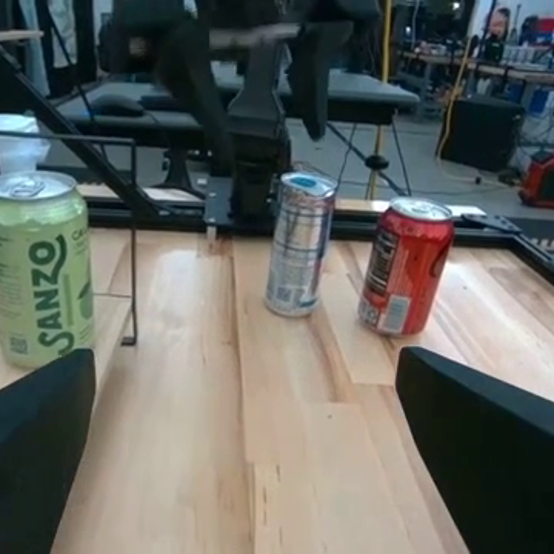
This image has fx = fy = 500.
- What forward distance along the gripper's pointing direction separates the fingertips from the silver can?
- 353 millimetres
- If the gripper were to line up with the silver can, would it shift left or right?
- Right
